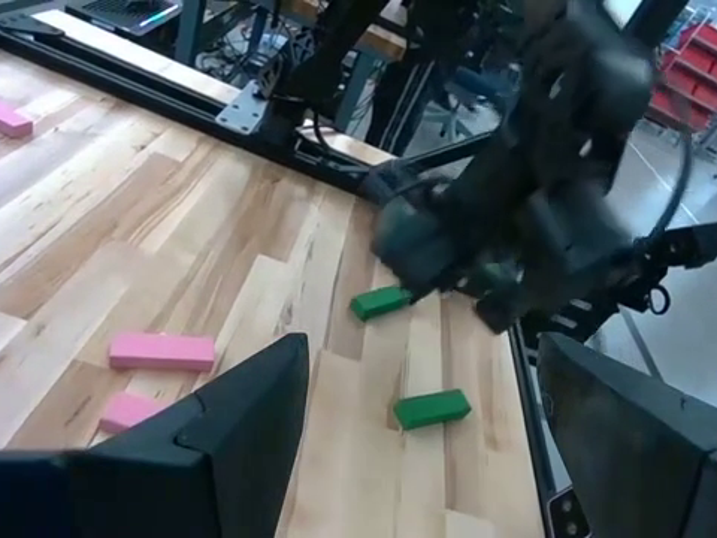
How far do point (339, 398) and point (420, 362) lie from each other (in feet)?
0.36

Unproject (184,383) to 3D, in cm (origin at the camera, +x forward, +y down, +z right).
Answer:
(38.6, 9.0, -13.6)

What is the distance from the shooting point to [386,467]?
0.40 meters

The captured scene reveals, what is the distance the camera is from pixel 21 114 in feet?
1.84

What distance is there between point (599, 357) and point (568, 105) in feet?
0.88

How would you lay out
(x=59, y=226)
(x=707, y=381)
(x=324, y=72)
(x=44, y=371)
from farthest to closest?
(x=707, y=381)
(x=324, y=72)
(x=59, y=226)
(x=44, y=371)

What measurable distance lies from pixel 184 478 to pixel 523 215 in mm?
338

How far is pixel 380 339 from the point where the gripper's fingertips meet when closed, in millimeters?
397

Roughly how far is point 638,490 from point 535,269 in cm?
30.0

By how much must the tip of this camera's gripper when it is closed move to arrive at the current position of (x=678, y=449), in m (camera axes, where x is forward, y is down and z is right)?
(-0.048, 0.004, 0.026)

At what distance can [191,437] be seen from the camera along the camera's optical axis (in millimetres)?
62

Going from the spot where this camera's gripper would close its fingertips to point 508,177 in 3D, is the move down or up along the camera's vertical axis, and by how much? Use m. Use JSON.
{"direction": "up", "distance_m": 0.088}

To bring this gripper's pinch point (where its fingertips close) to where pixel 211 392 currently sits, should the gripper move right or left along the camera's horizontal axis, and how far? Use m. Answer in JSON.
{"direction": "left", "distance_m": 0.039}

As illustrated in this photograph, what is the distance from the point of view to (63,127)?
570 mm

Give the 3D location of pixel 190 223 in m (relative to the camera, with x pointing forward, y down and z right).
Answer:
(0.529, -0.049, -0.179)

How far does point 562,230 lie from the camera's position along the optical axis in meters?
0.33

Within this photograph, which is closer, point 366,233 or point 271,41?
point 366,233

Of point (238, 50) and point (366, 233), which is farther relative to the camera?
point (238, 50)

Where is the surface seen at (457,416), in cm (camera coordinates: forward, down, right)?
(45.5, 14.0, 9.5)

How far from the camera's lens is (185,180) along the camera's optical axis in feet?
1.91

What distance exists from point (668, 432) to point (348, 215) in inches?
23.78

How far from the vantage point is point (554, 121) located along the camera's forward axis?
31.9cm

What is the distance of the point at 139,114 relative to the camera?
653mm

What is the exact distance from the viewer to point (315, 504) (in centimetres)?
35.1

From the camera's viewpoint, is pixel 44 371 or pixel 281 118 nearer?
pixel 44 371

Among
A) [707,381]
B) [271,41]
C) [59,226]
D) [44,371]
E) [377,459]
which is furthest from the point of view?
[271,41]

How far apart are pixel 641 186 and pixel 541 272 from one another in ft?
16.23
